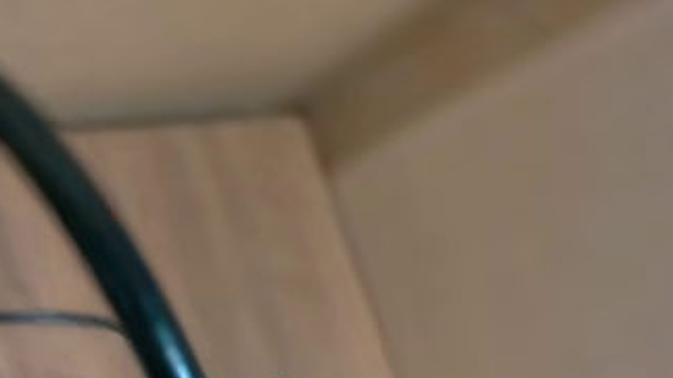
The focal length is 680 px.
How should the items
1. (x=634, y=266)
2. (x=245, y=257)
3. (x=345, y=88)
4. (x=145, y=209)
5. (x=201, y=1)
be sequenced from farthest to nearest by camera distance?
1. (x=345, y=88)
2. (x=245, y=257)
3. (x=145, y=209)
4. (x=634, y=266)
5. (x=201, y=1)

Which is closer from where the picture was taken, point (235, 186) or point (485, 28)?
point (485, 28)

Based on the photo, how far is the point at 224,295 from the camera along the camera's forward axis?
0.449 m

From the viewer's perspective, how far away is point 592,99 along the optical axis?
0.410 m

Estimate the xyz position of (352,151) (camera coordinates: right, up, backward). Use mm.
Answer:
(10, 29, -531)

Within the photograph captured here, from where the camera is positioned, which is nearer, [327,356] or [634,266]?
[634,266]

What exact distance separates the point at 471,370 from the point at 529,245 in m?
0.101

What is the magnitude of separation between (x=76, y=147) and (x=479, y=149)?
0.856 ft

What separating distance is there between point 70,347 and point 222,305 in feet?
0.354

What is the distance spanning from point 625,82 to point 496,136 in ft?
0.272

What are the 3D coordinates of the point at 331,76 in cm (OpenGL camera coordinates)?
(-0.5, 8.4, -51.5)

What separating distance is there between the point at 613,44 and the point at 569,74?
0.093 feet

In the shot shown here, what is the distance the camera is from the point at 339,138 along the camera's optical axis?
538 mm

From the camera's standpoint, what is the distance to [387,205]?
1.690 ft

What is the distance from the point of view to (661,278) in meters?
0.395

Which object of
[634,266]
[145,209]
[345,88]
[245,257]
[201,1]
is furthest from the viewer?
[345,88]

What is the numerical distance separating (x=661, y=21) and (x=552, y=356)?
0.670 feet

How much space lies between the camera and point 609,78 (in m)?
0.403

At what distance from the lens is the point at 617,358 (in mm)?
415

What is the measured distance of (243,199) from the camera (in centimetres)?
49.0

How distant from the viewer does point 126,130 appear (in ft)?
1.469

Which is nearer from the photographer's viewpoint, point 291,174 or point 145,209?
point 145,209

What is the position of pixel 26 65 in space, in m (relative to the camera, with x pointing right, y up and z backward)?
(-0.166, 0.066, -0.346)
